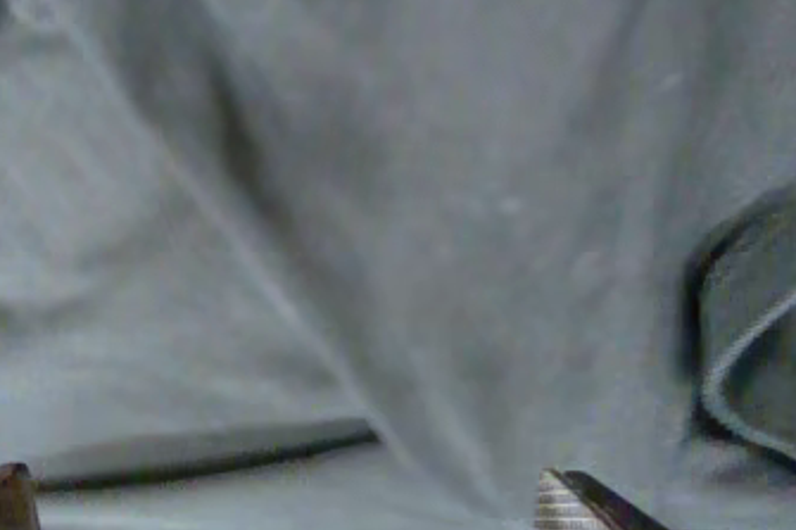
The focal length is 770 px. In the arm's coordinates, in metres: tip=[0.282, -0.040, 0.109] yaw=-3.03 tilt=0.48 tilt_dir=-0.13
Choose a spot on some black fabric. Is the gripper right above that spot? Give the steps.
Black fabric: pixel (371, 127)
Spot straight below the gripper: (521, 227)
Error right in the image ≈ -0.043 m
Error up in the image ≈ 0.022 m
Image right, in the arm's axes = (cos(yaw), sin(yaw)) = (cos(-3.03), sin(-3.03)) = (-0.994, -0.111)
Image up, in the arm's axes = (-sin(yaw), cos(yaw)) = (0.111, -0.994)
Move = error right × image right + error up × image up = -0.043 × (-0.994, -0.111) + 0.022 × (0.111, -0.994) = (0.045, -0.017) m
New position = tip + move = (0.282, -0.040) + (0.045, -0.017) = (0.327, -0.057) m
Distance to move = √(0.045² + (-0.017)²) = 0.048 m
Lined up (within 0.02 m)? 0.048 ≥ 0.02, so no
